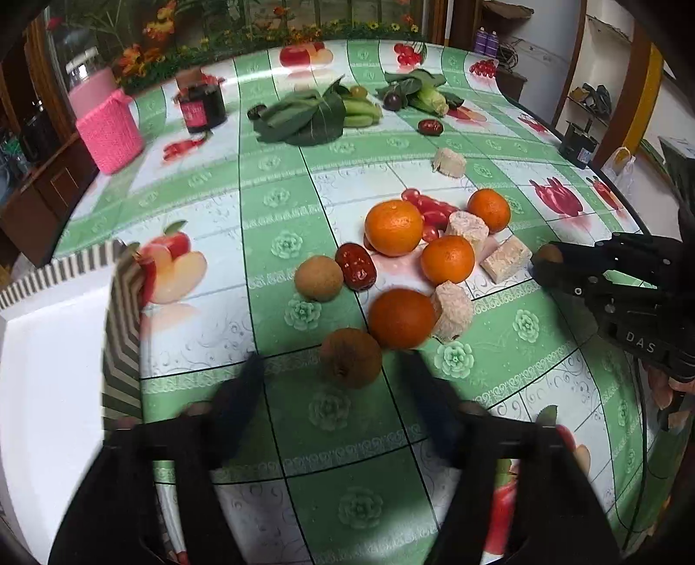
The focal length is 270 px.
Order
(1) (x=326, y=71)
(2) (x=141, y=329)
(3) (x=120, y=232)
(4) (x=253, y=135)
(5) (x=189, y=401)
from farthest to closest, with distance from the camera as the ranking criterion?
(1) (x=326, y=71), (4) (x=253, y=135), (3) (x=120, y=232), (2) (x=141, y=329), (5) (x=189, y=401)

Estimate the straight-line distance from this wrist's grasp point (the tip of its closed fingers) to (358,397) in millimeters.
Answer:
25

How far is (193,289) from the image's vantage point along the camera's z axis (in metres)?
0.149

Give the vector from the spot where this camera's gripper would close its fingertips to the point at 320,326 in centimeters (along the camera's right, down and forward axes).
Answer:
(-0.7, -1.4, 0.6)

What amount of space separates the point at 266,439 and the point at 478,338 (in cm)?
12.1

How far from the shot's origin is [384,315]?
112mm

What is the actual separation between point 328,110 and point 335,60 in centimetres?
24.7

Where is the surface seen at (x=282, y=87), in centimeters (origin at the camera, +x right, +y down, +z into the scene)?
(-8.5, -32.1, 34.2)

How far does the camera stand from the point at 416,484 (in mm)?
91

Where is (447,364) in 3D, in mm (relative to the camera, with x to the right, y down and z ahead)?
(57, 41, 124)

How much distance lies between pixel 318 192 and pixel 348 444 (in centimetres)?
16.6

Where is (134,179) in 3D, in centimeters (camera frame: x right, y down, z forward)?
(-23.3, -12.2, 22.8)

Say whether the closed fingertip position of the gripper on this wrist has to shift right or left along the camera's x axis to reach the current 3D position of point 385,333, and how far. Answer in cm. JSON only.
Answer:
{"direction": "right", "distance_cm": 2.2}

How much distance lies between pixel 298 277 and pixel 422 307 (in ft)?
0.203

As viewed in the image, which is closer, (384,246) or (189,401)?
(189,401)

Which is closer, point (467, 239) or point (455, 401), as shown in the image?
point (455, 401)

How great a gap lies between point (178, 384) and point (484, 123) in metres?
0.455

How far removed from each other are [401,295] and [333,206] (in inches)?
3.77

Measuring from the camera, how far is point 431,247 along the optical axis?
0.135m

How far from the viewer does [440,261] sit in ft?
0.426

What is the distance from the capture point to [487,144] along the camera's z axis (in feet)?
0.824

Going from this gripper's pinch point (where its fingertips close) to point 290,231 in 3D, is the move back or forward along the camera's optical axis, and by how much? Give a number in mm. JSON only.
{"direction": "forward", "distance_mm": 41}

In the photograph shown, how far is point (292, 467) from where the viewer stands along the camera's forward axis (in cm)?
9.8

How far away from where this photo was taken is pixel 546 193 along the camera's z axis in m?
0.207

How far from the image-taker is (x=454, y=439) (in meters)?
0.064

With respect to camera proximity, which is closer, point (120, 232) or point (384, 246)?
point (384, 246)

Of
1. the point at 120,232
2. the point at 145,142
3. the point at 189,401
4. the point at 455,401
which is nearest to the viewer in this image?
the point at 455,401
